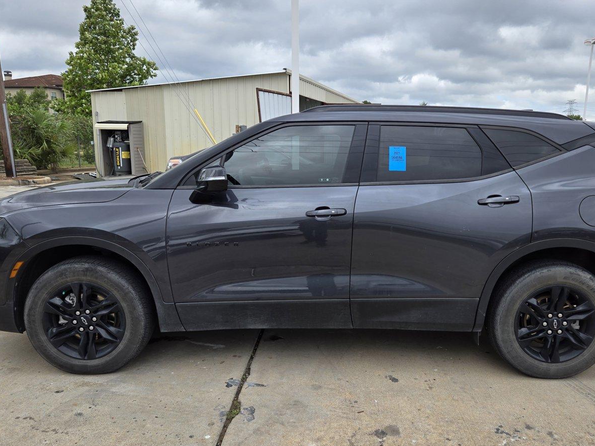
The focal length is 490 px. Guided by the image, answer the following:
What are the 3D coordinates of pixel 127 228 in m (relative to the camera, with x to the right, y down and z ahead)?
(-1.04, 0.04, 3.09)

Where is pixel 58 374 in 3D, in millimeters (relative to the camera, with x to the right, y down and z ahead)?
(-1572, 1004, 3295)

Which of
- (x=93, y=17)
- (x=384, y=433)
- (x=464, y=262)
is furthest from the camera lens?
(x=93, y=17)

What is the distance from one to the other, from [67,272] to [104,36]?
38.3m

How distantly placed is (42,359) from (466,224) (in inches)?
120

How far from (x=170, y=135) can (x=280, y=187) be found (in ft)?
55.1

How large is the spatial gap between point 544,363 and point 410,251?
45.8 inches

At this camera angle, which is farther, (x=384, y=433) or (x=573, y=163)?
(x=573, y=163)

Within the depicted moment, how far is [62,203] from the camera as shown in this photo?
3.21 m

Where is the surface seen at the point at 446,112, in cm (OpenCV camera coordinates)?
(101, -75, 336)

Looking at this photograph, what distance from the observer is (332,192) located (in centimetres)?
309

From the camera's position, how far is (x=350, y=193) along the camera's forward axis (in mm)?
3079

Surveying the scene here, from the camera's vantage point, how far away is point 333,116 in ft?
10.8

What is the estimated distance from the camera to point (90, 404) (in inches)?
114

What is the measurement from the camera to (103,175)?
19826mm

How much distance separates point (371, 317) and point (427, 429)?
77 centimetres

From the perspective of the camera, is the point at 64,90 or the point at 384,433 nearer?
the point at 384,433

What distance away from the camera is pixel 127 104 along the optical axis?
20.3 meters

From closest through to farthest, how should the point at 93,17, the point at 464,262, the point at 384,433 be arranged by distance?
1. the point at 384,433
2. the point at 464,262
3. the point at 93,17

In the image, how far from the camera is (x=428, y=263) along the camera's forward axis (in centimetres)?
303

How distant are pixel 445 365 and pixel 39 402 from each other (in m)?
2.57

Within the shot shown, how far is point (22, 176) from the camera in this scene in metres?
18.3
